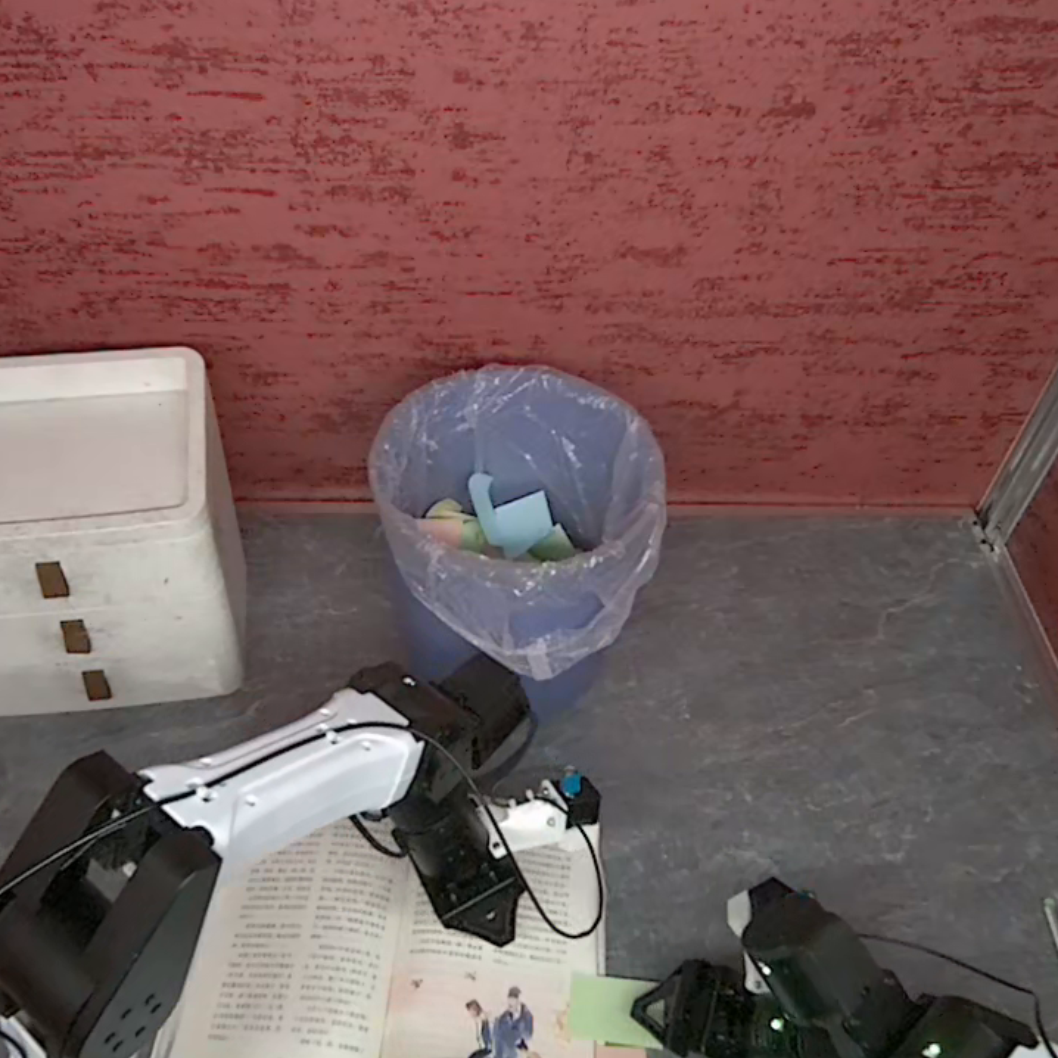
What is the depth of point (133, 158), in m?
0.940
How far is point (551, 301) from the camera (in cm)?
105.0
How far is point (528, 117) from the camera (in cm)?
90.7
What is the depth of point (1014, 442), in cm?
119.4
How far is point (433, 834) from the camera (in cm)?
74.9
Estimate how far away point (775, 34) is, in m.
0.856
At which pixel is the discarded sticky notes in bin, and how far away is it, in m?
(517, 523), 1.031 m
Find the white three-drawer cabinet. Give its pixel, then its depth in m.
(65, 522), 0.879 m
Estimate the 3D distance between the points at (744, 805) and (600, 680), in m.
0.185
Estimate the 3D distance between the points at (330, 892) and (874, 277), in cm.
77.0
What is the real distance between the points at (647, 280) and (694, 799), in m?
0.500
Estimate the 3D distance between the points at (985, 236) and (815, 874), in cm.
61.5
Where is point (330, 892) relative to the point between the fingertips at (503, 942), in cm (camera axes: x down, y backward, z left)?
-2.4, -5.7, 14.2
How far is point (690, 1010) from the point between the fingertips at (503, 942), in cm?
15.6
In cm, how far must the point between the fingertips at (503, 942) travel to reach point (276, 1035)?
19.2
